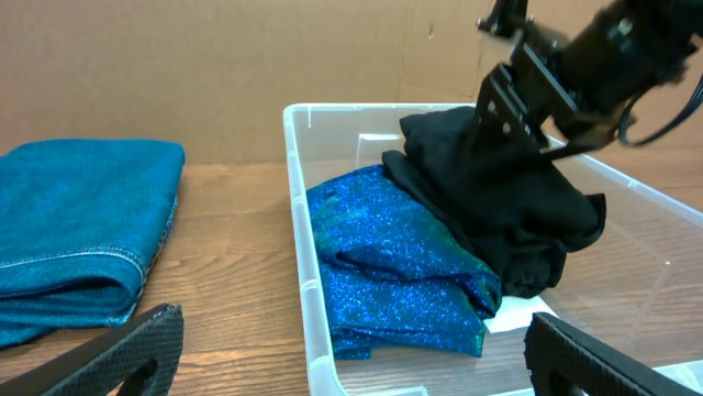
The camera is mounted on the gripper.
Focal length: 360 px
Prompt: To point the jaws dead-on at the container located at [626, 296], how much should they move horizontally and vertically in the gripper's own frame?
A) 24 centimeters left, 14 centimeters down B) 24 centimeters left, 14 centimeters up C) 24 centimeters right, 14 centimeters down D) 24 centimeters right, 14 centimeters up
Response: C)

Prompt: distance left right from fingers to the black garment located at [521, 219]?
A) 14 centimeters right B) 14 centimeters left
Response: A)

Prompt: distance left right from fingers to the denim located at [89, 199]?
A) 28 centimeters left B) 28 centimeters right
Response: A)

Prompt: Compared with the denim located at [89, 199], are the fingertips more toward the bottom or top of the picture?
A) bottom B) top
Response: A)

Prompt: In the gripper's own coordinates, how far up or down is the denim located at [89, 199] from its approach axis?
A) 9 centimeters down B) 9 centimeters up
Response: A)

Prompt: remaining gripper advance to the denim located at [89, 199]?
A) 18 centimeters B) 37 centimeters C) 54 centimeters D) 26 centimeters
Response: D)

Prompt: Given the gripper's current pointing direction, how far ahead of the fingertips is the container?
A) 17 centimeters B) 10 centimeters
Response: A)

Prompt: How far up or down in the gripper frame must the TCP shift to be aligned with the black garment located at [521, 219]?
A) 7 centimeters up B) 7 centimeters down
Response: B)

